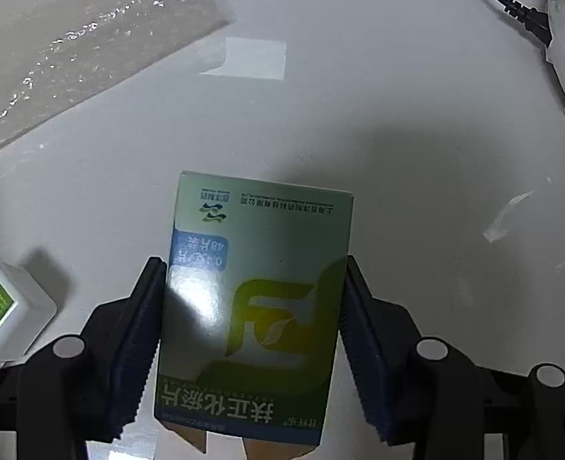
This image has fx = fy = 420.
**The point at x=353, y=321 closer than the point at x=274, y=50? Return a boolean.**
True

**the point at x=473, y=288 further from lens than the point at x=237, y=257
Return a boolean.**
True

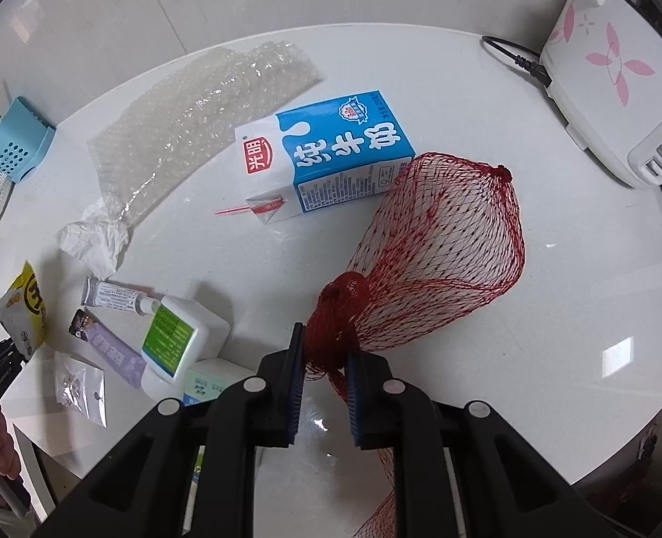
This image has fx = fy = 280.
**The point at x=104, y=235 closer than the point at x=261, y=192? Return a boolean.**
False

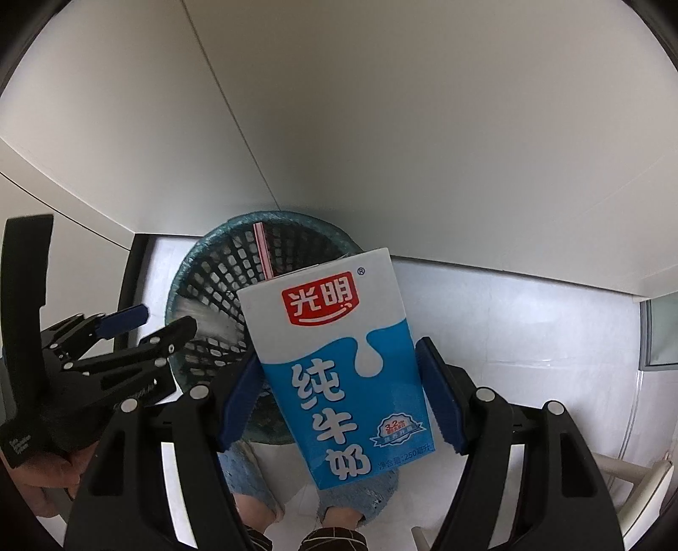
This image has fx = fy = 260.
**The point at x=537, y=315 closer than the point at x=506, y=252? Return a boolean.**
False

